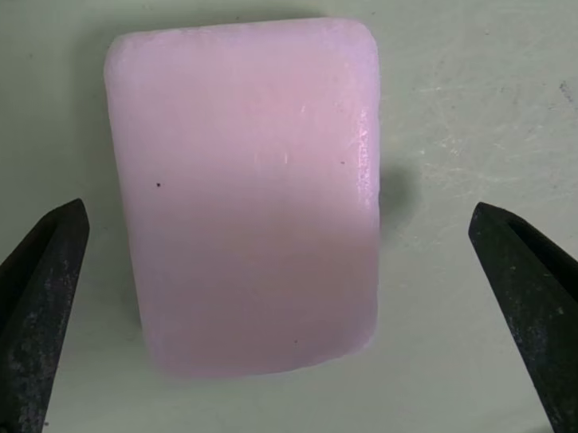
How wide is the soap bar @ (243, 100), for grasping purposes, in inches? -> The soap bar @ (243, 100) measures 2.3 inches across.
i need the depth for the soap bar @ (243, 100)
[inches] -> The soap bar @ (243, 100) appears at a camera distance of 4.3 inches.
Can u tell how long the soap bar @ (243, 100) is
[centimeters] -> Based on the photo, the length of the soap bar @ (243, 100) is estimated at 8.3 centimeters.
